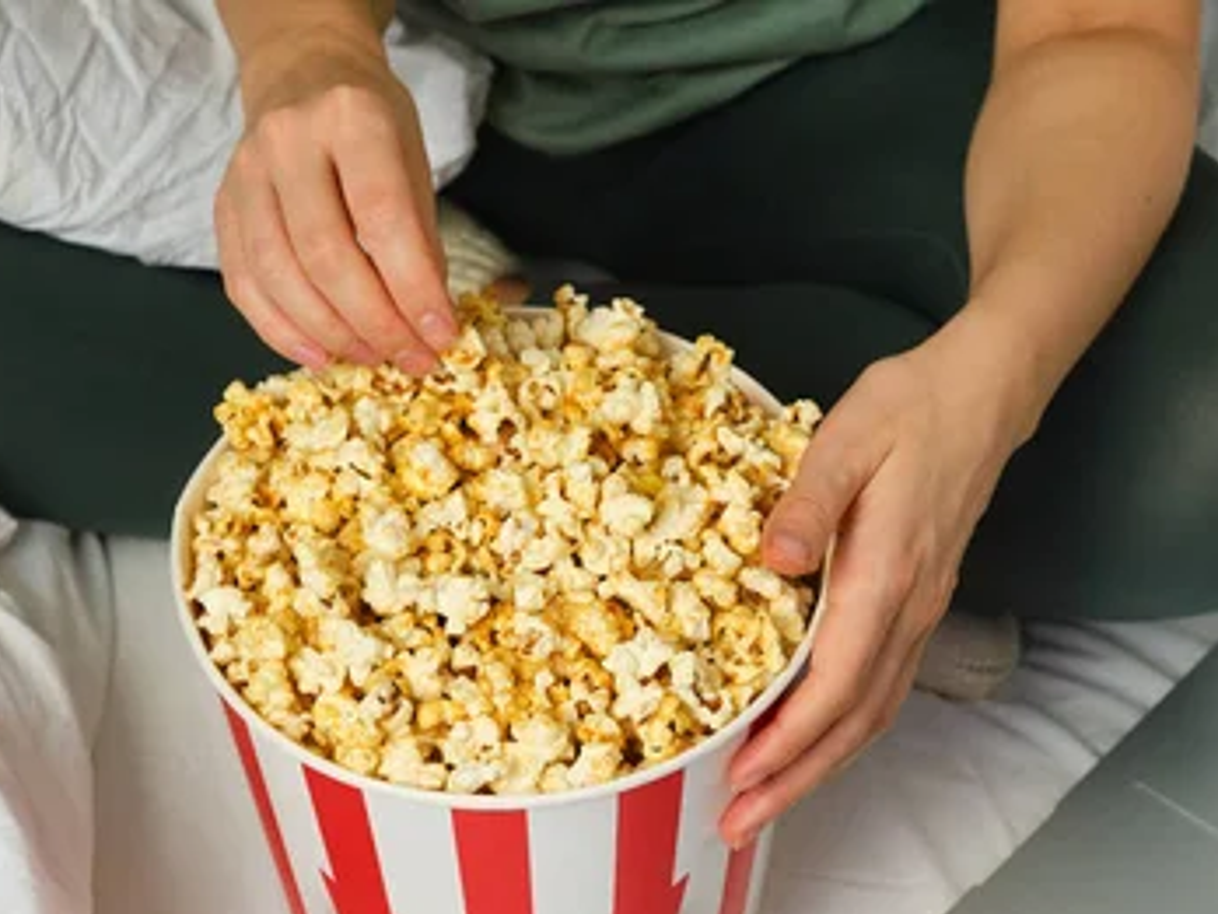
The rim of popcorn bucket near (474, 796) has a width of 21.0 cm.
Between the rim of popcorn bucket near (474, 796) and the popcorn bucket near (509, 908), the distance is 7.8 cm.
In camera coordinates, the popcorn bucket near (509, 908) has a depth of 114.8 cm.
